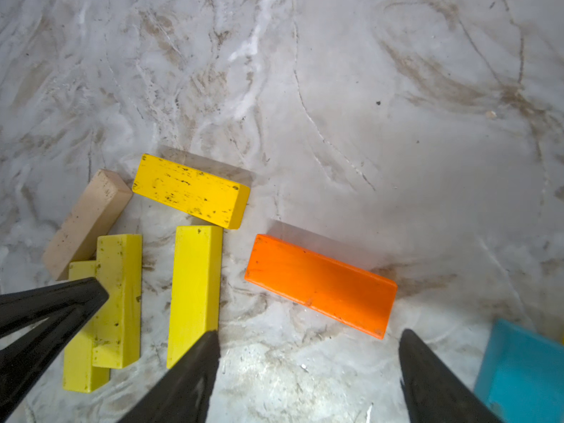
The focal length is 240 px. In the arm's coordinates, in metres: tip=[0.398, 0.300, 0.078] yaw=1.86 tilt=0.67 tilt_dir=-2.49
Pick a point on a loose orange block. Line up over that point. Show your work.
Loose orange block: at (321, 284)
Where the gripper would land: (331, 315)
Gap right in the picture ≈ -0.007 m
Gap up in the picture ≈ 0.017 m
Picture right, in the arm's axes = (cos(yaw), sin(yaw)) = (cos(1.86), sin(1.86)) = (-0.285, 0.958)
Picture up, in the arm's axes = (-sin(yaw), cos(yaw)) = (-0.958, -0.285)
Move = gap right × picture right + gap up × picture up = -0.007 × (-0.285, 0.958) + 0.017 × (-0.958, -0.285) = (-0.014, -0.012) m
New position = tip + move = (0.398, 0.300) + (-0.014, -0.012) = (0.384, 0.288) m
Distance to move = √((-0.014)² + (-0.012)²) = 0.018 m
Lined up before moving (within 0.02 m)? 0.018 < 0.02, so yes
